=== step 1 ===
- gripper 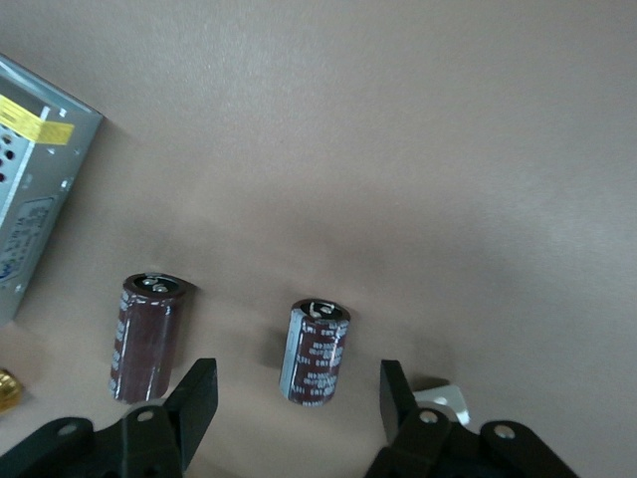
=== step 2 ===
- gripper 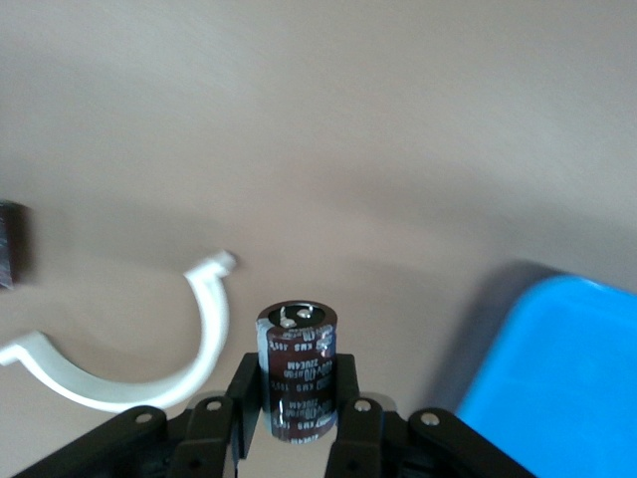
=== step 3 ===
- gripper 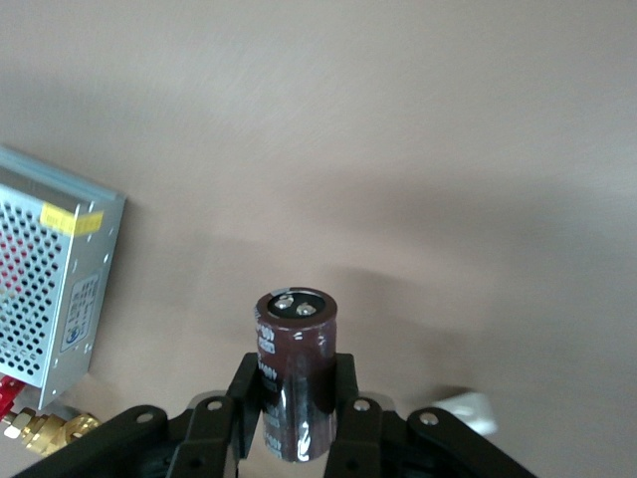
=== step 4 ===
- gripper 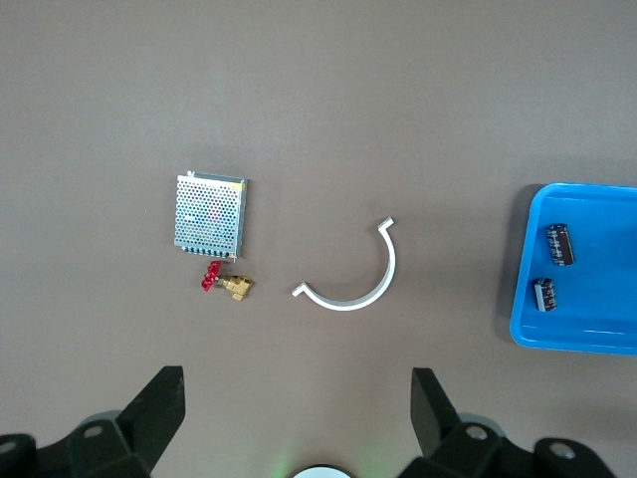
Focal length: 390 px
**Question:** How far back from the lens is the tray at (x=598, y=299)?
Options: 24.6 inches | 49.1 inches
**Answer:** 24.6 inches

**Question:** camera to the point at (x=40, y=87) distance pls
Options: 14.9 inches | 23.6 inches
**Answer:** 23.6 inches

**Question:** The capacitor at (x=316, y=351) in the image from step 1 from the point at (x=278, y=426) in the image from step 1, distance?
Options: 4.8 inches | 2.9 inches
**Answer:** 2.9 inches

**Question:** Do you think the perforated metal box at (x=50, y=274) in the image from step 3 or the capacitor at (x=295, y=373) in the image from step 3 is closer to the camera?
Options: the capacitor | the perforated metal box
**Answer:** the capacitor

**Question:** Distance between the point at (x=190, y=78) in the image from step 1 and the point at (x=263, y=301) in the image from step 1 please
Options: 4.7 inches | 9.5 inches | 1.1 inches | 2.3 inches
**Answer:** 4.7 inches

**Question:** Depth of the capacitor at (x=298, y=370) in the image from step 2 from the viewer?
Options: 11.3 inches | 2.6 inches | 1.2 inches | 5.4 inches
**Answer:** 5.4 inches

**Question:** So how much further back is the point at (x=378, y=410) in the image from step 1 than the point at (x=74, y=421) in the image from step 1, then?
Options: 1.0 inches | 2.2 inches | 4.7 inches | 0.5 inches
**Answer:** 4.7 inches

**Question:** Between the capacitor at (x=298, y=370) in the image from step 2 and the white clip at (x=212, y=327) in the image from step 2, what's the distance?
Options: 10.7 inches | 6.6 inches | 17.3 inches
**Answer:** 6.6 inches

